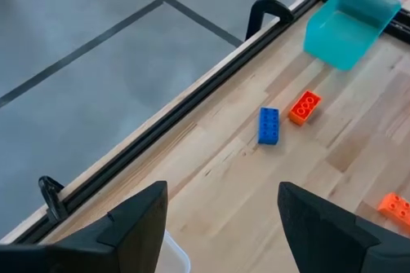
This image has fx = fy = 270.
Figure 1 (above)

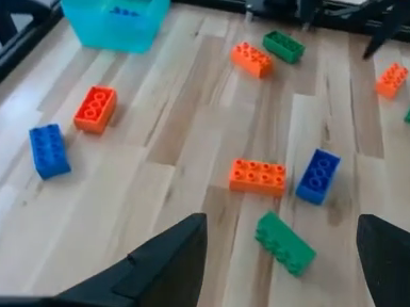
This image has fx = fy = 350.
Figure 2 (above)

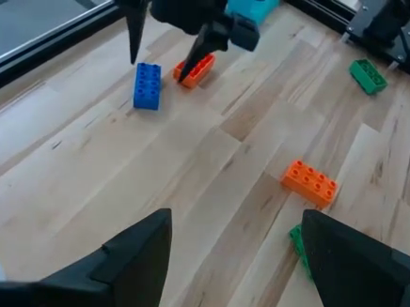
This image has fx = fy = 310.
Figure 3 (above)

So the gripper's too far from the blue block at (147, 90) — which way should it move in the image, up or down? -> Up
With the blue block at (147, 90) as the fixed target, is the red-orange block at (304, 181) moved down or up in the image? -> Up
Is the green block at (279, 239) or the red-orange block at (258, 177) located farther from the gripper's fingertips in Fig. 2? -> The red-orange block
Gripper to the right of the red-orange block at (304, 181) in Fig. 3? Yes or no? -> No
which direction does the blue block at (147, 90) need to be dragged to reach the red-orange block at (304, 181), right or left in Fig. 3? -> Right
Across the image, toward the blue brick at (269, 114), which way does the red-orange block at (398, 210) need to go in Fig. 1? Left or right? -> Left
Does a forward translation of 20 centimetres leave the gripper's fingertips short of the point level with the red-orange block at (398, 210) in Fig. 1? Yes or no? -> Yes
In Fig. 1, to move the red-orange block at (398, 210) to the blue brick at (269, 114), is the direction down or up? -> Up
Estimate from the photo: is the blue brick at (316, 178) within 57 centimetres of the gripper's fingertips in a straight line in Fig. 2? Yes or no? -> Yes
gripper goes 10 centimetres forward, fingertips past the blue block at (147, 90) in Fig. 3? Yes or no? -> No
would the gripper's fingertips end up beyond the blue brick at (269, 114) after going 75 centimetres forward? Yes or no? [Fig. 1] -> Yes
